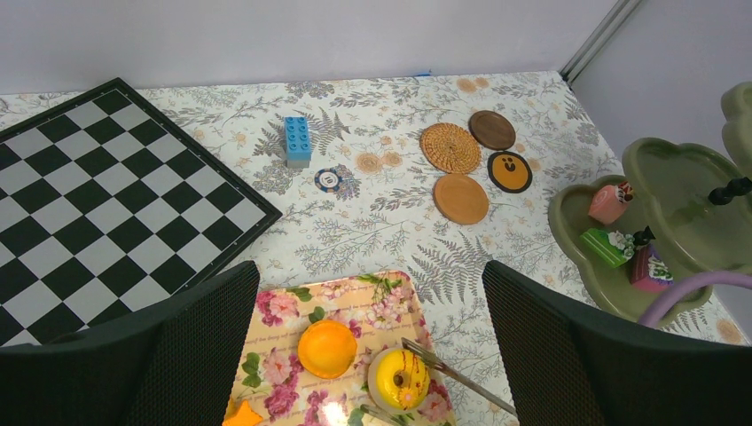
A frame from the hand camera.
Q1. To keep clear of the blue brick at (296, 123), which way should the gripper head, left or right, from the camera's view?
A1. Right.

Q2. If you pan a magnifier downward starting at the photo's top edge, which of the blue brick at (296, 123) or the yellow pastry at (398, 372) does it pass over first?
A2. The blue brick.

